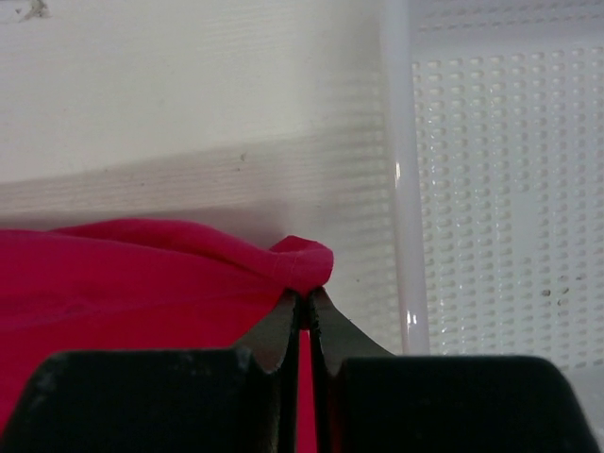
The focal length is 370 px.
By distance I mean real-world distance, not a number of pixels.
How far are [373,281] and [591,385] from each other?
21.5 cm

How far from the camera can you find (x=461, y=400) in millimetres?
31

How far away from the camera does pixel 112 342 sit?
0.754ft

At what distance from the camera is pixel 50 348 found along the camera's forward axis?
0.23m

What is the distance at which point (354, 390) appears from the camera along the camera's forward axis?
33mm

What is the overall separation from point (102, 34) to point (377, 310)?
0.27m

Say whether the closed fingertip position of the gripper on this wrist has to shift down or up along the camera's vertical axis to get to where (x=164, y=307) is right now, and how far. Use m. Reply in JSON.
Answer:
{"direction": "down", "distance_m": 0.026}

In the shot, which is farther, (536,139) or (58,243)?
(536,139)

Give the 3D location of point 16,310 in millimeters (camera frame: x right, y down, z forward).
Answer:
(-180, 48, 225)

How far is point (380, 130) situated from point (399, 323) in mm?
148

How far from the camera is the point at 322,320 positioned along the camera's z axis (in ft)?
0.32

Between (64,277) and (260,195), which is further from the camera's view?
(260,195)

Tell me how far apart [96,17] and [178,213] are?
0.449 ft

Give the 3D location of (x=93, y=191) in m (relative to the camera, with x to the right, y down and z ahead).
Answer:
(-0.148, -0.028, 0.253)

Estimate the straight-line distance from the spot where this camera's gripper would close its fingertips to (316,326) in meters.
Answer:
0.06

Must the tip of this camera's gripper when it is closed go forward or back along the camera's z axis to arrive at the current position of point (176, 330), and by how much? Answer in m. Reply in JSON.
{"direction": "forward", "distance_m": 0.070}

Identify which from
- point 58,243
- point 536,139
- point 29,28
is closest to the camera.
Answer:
point 58,243

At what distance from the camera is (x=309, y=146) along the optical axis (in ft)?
0.87

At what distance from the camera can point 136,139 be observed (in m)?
0.25

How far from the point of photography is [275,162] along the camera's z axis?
26.4 centimetres

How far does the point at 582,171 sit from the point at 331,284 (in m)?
0.21

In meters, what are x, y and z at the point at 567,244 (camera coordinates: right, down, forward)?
(0.206, 0.010, 0.292)

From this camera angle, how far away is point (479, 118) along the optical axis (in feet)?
0.89

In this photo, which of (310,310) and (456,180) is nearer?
(310,310)

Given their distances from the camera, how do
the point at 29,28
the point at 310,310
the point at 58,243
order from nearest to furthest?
the point at 310,310, the point at 58,243, the point at 29,28

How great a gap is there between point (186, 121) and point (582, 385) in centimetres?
38.3

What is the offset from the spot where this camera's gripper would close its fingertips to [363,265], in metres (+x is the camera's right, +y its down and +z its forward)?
(0.042, 0.007, 0.132)
